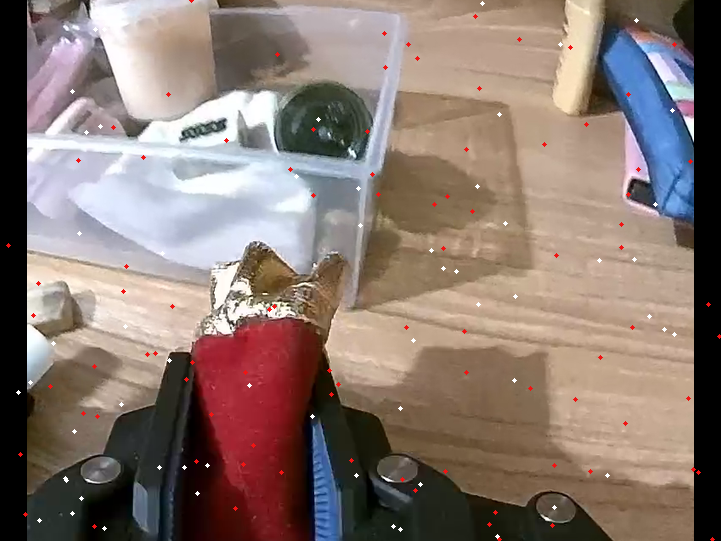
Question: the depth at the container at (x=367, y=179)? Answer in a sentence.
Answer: The depth is 0.164 meters.

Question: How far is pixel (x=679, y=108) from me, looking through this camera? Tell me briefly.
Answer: Estimated at 0.229 meters.

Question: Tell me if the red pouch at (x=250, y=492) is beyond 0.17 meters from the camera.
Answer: No.

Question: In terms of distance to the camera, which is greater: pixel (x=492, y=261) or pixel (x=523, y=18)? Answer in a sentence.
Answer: My answer is pixel (x=523, y=18).

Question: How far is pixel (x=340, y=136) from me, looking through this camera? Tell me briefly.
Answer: About 0.201 meters from the camera.

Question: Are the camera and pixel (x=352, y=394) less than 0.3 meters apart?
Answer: Yes.

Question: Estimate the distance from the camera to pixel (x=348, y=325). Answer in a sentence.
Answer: It's about 0.211 meters away.

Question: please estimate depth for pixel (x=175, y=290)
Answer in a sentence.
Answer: It's roughly 0.221 meters from the lens.

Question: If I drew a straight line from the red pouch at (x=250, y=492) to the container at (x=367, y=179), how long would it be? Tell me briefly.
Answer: 0.107 meters

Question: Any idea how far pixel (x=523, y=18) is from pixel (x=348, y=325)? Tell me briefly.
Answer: About 0.280 meters, straight-line.

